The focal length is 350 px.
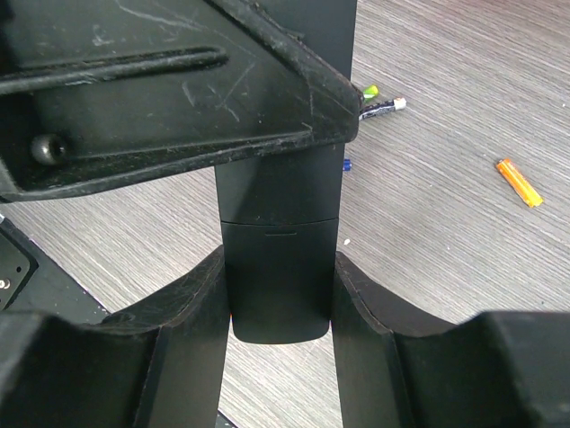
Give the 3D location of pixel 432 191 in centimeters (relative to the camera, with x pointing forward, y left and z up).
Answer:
(29.0, -12.2, 1.9)

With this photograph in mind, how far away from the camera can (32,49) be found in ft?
0.237

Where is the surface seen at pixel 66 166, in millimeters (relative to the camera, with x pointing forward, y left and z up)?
(83, 51, 11)

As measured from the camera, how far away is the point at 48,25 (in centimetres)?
7.0

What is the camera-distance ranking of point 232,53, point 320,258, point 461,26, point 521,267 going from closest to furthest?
point 232,53 < point 320,258 < point 521,267 < point 461,26

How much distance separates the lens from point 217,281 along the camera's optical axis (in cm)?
11.1

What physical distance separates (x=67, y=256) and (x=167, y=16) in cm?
36.0

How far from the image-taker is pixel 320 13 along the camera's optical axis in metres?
0.086

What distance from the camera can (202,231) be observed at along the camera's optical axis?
33.1 centimetres

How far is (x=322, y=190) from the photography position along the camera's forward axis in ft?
0.350

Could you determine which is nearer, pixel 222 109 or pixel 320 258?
pixel 222 109

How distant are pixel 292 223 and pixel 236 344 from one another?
238 millimetres

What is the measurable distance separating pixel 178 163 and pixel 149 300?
0.035m

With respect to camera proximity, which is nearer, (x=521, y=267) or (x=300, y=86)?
(x=300, y=86)

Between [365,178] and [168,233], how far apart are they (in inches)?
7.51

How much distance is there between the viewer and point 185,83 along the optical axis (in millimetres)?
78

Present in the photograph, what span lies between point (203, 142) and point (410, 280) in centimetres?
24.7

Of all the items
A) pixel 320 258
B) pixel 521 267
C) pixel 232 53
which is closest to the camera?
pixel 232 53

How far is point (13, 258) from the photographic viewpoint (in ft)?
1.196

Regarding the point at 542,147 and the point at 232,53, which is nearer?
the point at 232,53

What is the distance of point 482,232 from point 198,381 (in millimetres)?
262

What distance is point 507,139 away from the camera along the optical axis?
0.923ft

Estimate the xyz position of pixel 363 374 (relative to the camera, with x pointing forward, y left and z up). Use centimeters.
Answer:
(8.2, -1.8, -3.8)
